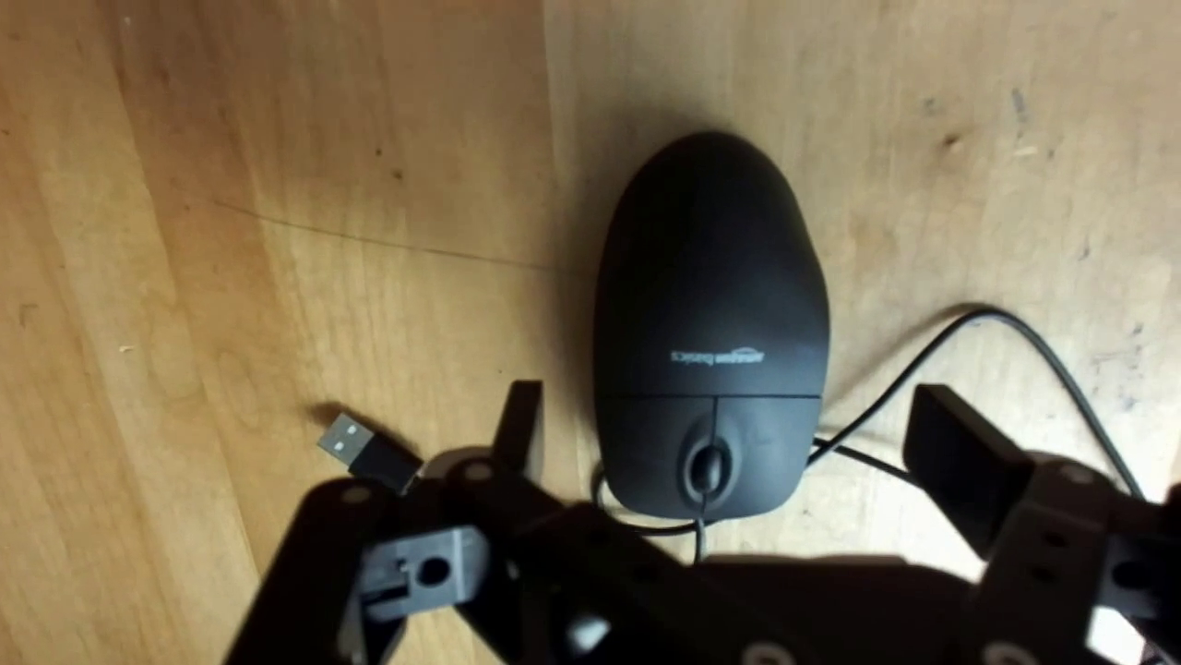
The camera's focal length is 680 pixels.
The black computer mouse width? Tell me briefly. Close to 5.8 cm.
